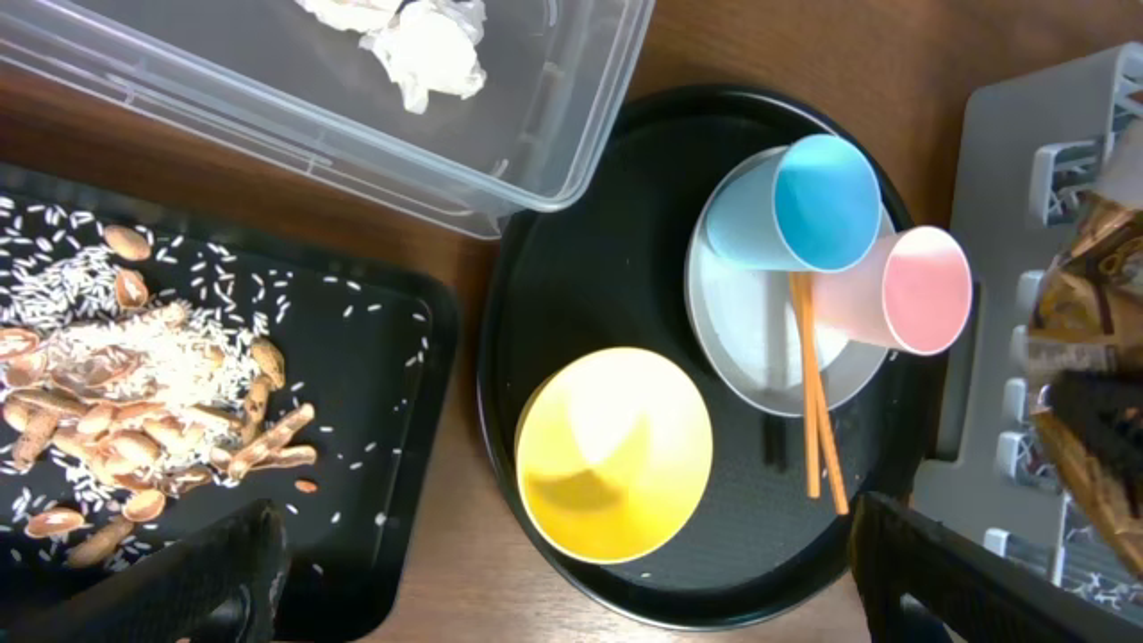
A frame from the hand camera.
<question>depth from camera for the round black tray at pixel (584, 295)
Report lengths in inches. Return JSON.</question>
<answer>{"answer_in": 14.4}</answer>
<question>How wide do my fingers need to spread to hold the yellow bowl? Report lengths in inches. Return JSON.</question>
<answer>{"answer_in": 4.5}</answer>
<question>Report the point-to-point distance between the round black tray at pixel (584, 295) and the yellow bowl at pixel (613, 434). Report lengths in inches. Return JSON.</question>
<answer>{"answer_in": 3.6}</answer>
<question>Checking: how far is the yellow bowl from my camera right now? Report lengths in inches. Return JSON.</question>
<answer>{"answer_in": 14.5}</answer>
